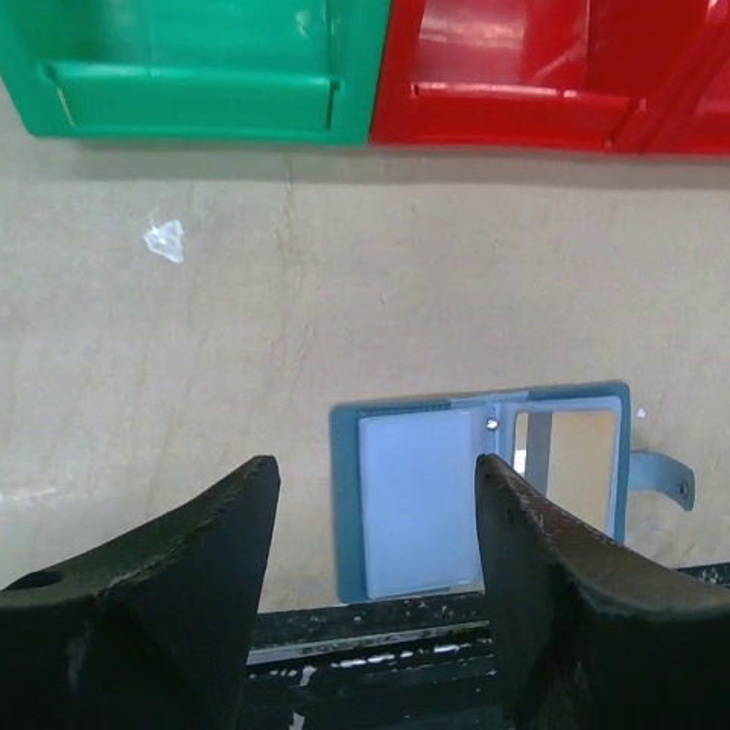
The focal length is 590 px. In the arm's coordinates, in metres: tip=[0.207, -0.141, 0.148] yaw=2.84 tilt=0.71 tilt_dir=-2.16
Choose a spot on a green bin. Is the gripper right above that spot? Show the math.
Green bin: at (104, 69)
Going straight down, the gripper lands at: (319, 381)
Gap right in the picture ≈ -0.073 m
Gap up in the picture ≈ 0.114 m
Picture right, in the arm's axes = (cos(yaw), sin(yaw)) = (cos(2.84), sin(2.84)) = (-0.955, 0.297)
Picture up, in the arm's axes = (-sin(yaw), cos(yaw)) = (-0.297, -0.955)
Move = gap right * picture right + gap up * picture up = -0.073 * (-0.955, 0.297) + 0.114 * (-0.297, -0.955) = (0.036, -0.131) m
Target = tip + move = (0.207, -0.141) + (0.036, -0.131) = (0.243, -0.272) m
Length of the move = sqrt(0.036^2 + (-0.131)^2) = 0.136 m
Lined up (within 0.02 m)? 0.136 >= 0.02, so no
